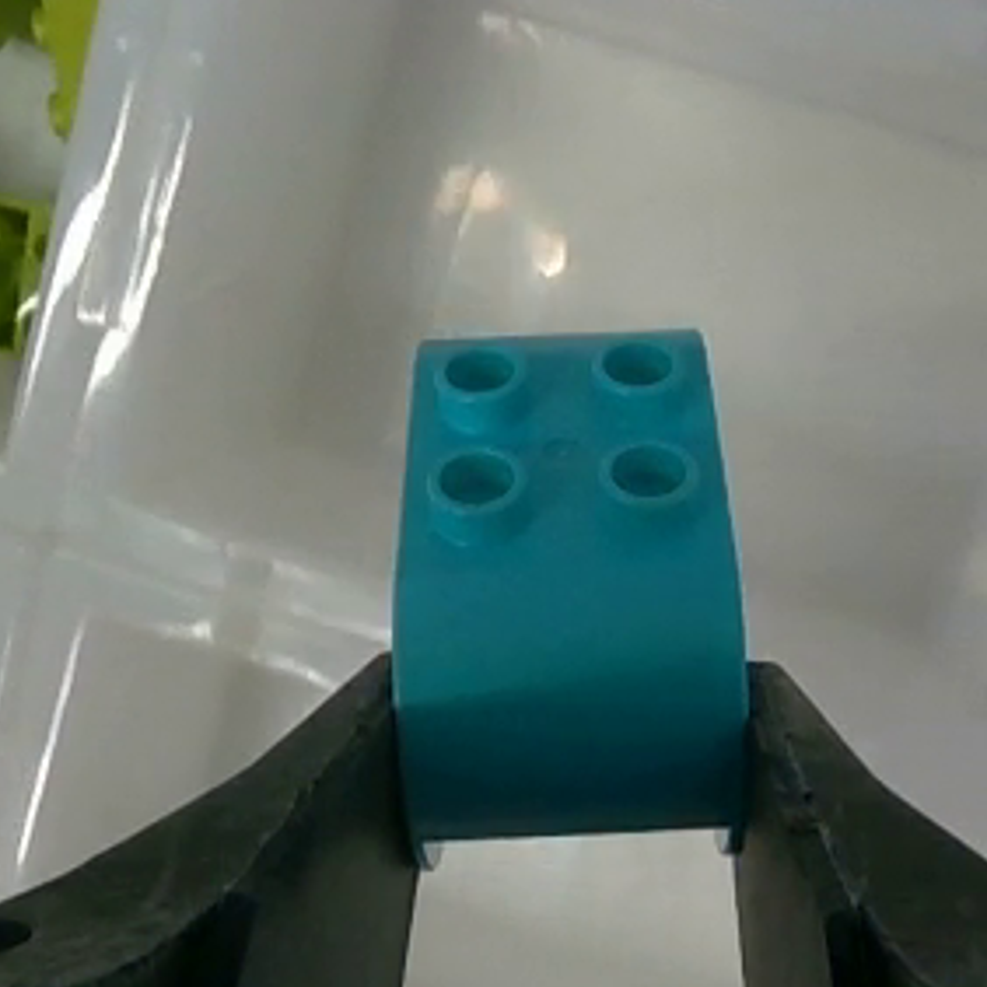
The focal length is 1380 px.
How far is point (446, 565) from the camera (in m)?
0.135
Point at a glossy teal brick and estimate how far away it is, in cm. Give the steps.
Position in the image: (568, 589)
Edges: (397, 594), (736, 578)
Size in pixels = sqrt((736 - 397)^2 + (594 - 578)^2) = 339 px
True size: about 3.3 cm
Depth = focal length * true size / size in pixels = 1380 * 3.3 / 339 = 13.4 cm
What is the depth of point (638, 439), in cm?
14.6
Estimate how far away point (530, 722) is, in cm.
12.8
